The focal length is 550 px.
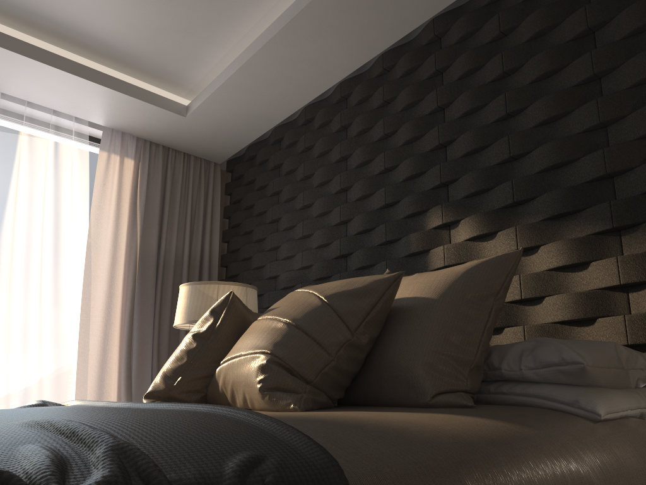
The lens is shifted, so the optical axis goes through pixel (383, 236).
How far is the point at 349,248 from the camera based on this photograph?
3.10m

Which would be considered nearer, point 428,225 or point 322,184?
point 428,225

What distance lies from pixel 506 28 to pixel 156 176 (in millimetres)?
2906

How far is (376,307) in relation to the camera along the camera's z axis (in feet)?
5.37

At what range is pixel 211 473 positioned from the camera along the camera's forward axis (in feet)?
2.28

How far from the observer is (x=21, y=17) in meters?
3.08

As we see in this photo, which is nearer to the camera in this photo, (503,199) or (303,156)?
(503,199)

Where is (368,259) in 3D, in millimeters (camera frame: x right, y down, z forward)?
(-85, 118, 2945)

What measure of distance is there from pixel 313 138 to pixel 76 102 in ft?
5.16

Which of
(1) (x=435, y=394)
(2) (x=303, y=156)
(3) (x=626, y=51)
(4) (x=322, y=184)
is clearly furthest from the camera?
(2) (x=303, y=156)

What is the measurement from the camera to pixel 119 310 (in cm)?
377

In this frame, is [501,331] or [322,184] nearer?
[501,331]

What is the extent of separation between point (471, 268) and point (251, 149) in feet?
9.76

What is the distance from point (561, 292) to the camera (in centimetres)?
207

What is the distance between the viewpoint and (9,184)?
345 cm

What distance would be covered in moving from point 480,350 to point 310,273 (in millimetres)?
1957

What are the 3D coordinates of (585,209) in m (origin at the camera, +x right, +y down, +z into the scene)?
(0.74, -0.10, 2.04)

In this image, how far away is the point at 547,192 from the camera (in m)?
2.18

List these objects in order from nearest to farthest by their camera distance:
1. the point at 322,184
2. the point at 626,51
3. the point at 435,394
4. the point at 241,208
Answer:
the point at 435,394, the point at 626,51, the point at 322,184, the point at 241,208

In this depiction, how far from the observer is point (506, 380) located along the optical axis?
1.71 metres

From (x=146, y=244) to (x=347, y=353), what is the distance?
9.74 ft

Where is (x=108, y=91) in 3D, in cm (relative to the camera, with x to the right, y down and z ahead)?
(-174, -92, 351)

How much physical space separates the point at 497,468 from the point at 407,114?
2.20 metres
